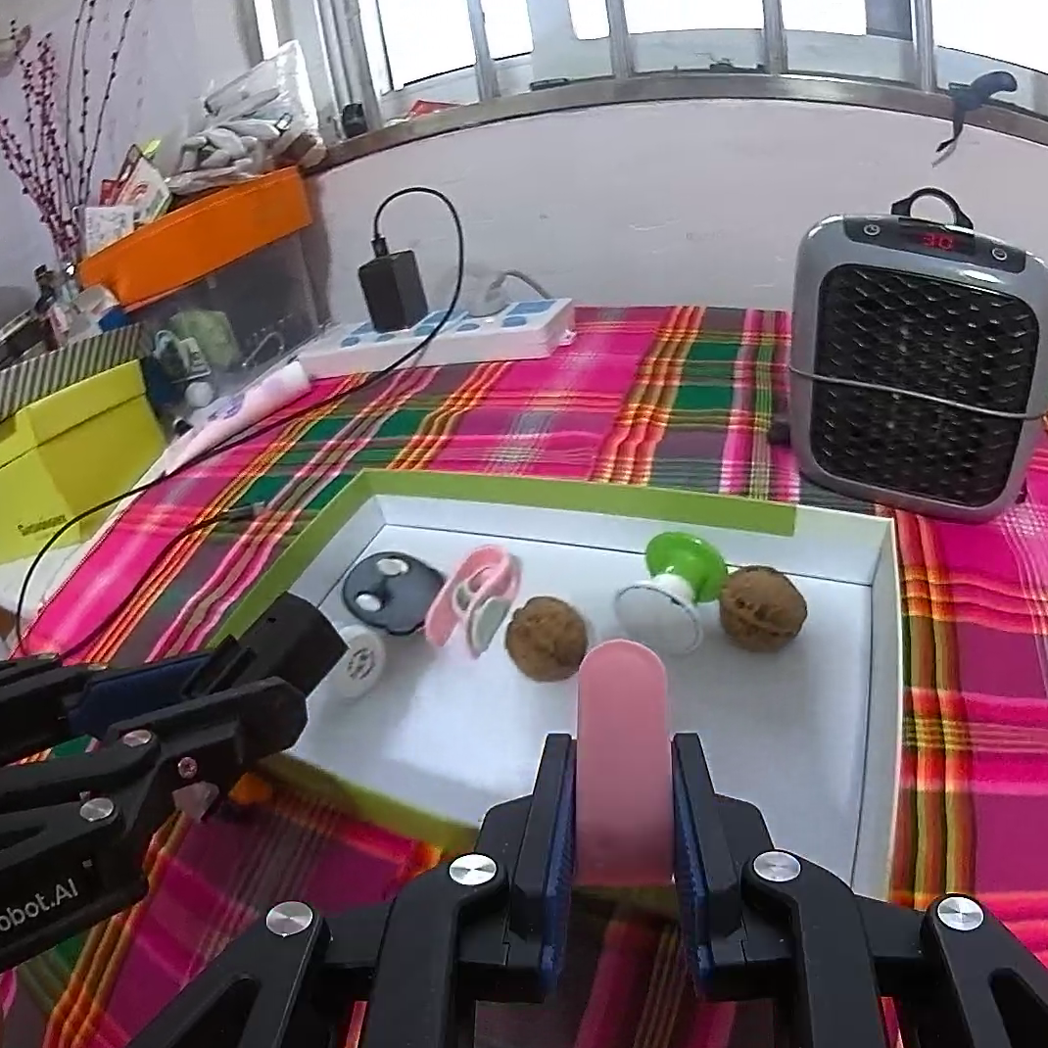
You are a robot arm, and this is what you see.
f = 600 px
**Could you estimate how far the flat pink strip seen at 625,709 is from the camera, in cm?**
~11.2cm

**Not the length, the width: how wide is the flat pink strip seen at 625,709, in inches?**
~0.7in

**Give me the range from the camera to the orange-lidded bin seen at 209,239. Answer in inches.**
~15.6in

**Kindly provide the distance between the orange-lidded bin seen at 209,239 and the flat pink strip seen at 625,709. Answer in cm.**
~59.8cm

